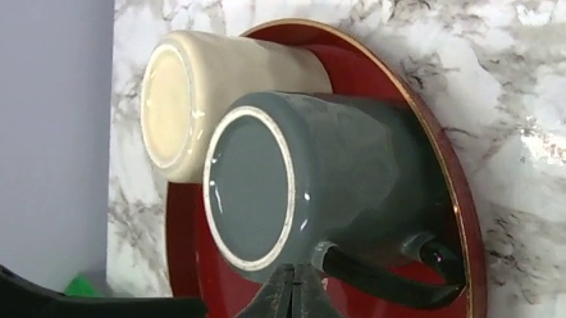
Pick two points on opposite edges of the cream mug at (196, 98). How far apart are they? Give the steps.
Real size ~ 9.6 cm
Edges: (142, 135), (278, 44)
Size in pixels = sqrt((278 - 142)**2 + (135 - 44)**2) = 164 px
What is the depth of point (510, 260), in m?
0.223
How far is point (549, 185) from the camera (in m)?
0.208
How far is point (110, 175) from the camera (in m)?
0.612
